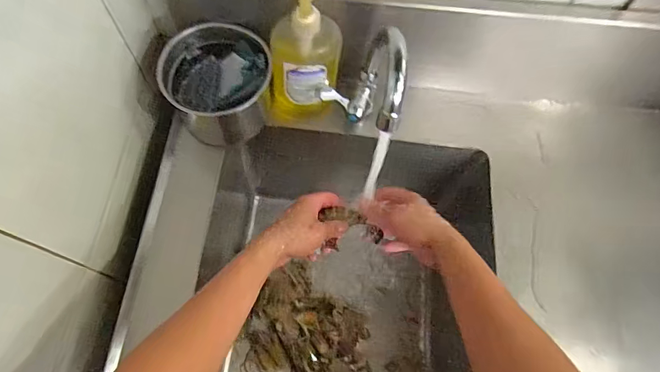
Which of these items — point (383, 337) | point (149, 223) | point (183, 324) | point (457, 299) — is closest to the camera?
point (183, 324)

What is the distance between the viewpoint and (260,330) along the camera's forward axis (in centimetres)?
80.9

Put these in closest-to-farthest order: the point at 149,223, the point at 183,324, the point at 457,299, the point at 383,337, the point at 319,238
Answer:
the point at 183,324, the point at 457,299, the point at 319,238, the point at 149,223, the point at 383,337

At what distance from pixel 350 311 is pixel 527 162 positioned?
0.432m

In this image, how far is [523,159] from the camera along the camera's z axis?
66.5cm

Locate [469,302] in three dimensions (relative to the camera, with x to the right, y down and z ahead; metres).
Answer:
(0.136, 0.115, 0.416)

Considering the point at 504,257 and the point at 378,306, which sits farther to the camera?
the point at 378,306

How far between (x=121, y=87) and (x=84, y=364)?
0.386 meters

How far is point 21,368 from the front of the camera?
1.355 feet

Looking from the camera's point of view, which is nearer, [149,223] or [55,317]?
[55,317]

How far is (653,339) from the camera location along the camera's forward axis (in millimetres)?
559

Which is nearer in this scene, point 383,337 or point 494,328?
point 494,328

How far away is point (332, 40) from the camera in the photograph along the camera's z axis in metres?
0.561

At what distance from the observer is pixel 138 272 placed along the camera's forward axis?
21.32 inches

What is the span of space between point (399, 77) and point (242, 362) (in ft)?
2.095

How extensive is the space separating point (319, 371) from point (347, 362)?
0.194 feet

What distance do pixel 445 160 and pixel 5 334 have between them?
60.0cm

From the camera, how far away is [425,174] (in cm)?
67.1

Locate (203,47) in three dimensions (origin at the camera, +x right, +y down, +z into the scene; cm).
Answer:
(-19.3, -20.9, 61.0)

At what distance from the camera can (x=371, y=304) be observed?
0.859 m

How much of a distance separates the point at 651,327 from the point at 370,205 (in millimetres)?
402

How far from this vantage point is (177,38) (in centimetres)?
58.6

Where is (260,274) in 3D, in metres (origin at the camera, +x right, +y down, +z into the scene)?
(-0.078, 0.099, 0.454)
